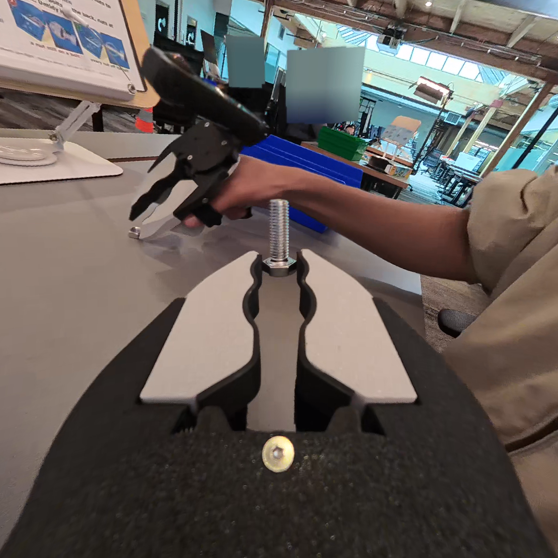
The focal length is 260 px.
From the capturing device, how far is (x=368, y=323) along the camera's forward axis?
0.084m

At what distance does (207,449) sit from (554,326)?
33.3 cm

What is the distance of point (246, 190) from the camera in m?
0.303

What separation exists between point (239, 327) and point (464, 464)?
6.1cm

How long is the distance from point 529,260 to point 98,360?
1.386ft

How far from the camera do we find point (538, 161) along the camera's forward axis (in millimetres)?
4736

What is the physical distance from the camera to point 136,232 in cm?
31.1

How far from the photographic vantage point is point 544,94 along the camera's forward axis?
481.1 cm

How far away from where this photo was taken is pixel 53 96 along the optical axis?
3.552 m

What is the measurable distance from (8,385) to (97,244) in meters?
0.165

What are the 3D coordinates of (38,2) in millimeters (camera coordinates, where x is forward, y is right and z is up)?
(288, -269, 311)

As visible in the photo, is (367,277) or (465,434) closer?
(465,434)

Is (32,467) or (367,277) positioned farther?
(367,277)

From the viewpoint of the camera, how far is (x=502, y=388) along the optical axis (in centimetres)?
26.7

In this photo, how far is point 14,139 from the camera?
0.422 metres

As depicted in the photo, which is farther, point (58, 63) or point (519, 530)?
point (58, 63)

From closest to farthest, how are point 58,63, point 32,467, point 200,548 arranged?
point 200,548, point 32,467, point 58,63

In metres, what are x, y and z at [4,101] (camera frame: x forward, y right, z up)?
(2.830, -2.995, 1.942)

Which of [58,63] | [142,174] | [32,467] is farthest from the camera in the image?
[142,174]

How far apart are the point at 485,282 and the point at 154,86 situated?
1.422ft

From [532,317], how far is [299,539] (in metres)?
0.342

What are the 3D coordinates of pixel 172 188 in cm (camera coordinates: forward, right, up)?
(28.3, -11.6, 10.0)

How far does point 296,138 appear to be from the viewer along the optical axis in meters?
2.097
